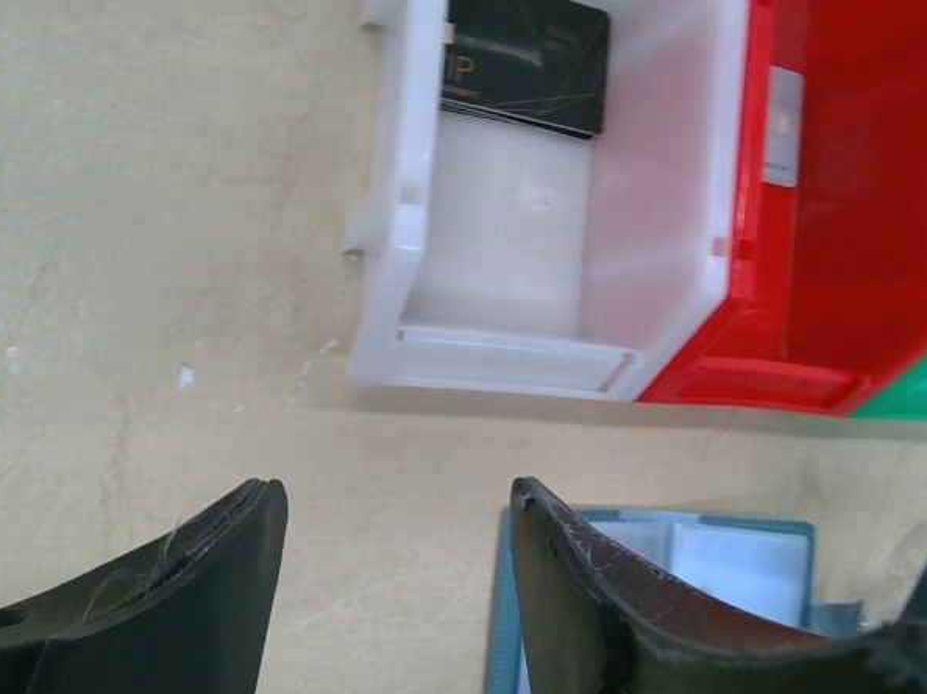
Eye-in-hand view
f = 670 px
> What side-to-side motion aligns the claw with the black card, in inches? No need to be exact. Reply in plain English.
The lateral move that lines the hand up with the black card is 2 inches right.
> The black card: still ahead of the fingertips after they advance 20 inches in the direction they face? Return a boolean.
false
